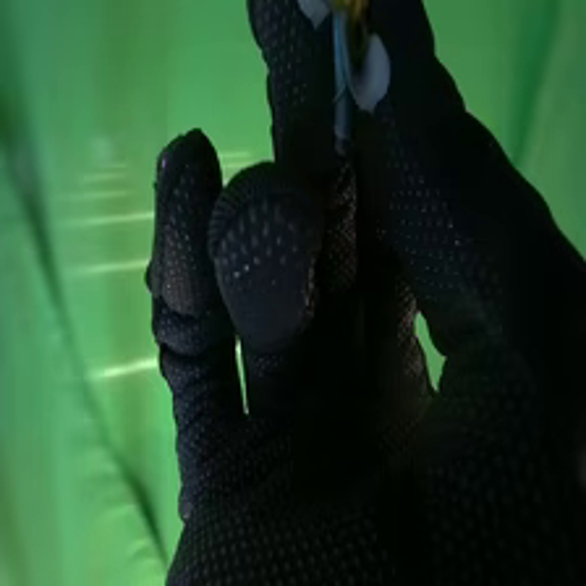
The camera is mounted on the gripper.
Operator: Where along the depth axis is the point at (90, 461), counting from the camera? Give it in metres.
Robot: About 0.702 m from the camera.
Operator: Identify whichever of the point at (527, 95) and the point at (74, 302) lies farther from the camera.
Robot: The more distant is the point at (527, 95).
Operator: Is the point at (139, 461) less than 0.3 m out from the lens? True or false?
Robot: false
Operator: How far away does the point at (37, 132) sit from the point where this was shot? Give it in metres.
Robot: Close to 0.590 m.
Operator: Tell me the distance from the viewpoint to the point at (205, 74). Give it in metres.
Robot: It's about 0.652 m away.
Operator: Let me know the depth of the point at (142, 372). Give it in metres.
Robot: 0.704 m, roughly.
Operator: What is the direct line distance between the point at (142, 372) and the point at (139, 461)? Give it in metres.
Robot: 0.137 m or so.
